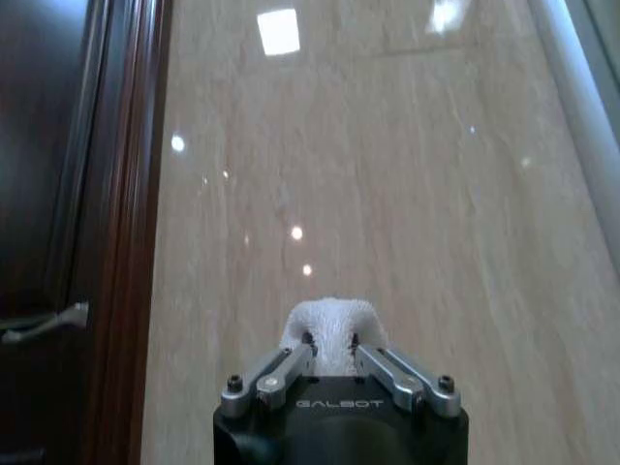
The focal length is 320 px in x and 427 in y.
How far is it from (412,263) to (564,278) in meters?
0.173

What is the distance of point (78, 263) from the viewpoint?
1.526 ft

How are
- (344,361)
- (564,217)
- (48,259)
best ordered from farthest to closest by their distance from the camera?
(48,259) > (564,217) > (344,361)

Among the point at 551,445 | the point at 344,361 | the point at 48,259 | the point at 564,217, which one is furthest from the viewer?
the point at 48,259

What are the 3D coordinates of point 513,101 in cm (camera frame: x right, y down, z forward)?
(27.5, -14.0, 42.8)

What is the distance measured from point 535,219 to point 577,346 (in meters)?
0.115

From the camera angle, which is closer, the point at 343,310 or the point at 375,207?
the point at 343,310

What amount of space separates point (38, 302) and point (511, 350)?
63.2 cm

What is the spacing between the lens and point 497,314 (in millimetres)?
359

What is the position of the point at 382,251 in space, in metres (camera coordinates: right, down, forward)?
(0.086, 0.013, 0.390)

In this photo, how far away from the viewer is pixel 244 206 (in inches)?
16.41

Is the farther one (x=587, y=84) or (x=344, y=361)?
(x=587, y=84)

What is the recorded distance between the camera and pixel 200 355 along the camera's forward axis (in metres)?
0.371

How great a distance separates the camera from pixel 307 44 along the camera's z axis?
479mm

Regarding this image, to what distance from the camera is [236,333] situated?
37.4 centimetres

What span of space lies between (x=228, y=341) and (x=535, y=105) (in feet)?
1.523

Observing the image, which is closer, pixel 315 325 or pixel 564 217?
pixel 315 325

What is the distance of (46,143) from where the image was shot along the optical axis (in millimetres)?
523

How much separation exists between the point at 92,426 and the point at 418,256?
0.391 m

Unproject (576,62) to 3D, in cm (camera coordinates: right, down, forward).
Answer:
(34.5, -17.2, 40.8)

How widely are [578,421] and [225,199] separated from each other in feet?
1.453

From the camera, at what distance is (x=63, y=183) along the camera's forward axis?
0.500 metres

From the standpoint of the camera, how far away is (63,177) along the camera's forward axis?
1.650 feet
